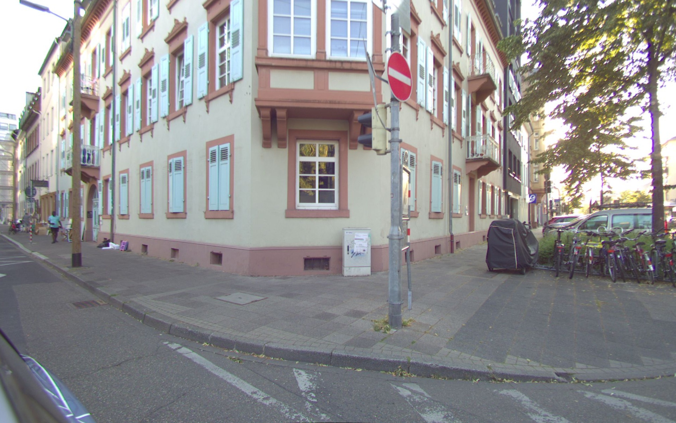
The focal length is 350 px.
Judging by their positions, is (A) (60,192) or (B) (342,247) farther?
(A) (60,192)

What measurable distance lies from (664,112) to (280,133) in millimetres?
10766

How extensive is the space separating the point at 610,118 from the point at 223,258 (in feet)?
49.2

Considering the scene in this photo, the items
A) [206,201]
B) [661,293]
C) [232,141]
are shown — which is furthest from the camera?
[206,201]

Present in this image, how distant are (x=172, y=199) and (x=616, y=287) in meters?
11.2

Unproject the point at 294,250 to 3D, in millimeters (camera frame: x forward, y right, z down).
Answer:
(7920, -872, 873)

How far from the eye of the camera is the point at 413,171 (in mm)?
9837

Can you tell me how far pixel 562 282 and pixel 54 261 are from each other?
47.1 ft

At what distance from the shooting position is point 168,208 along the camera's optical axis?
442 inches

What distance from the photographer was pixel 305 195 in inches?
325

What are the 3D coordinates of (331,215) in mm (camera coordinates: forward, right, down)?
(8039, -19, 121)

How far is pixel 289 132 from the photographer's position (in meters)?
7.99

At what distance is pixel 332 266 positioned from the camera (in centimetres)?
798

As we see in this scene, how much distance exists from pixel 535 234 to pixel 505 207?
1615cm

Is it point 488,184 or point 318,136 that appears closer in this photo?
point 318,136

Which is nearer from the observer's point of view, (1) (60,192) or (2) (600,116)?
(2) (600,116)

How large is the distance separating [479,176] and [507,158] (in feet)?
27.8

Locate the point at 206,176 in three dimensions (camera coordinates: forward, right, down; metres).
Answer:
(9.37, -3.36, -0.87)

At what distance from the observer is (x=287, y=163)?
7.99 meters

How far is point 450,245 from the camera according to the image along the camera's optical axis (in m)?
12.6

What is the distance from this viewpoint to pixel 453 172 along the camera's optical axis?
43.1 feet

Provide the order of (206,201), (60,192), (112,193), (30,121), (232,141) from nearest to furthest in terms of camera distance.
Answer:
(232,141) < (206,201) < (112,193) < (60,192) < (30,121)

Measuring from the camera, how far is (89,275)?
8.58 m
